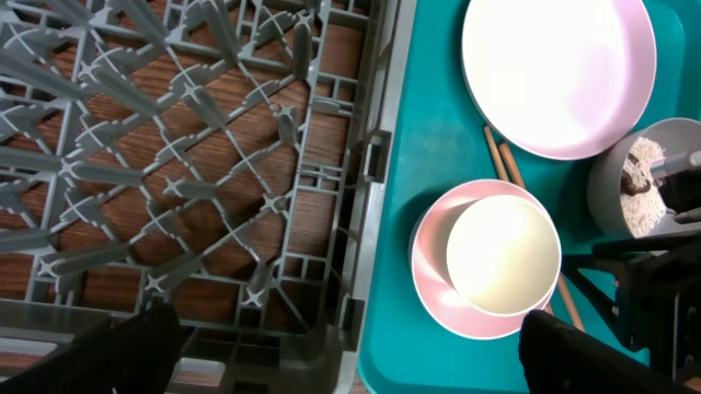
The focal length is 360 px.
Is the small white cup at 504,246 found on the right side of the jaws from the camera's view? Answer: yes
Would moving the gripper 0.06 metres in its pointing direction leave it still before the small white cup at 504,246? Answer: yes
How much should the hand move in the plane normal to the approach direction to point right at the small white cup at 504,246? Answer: right 0.097 metres / down 0.055 metres
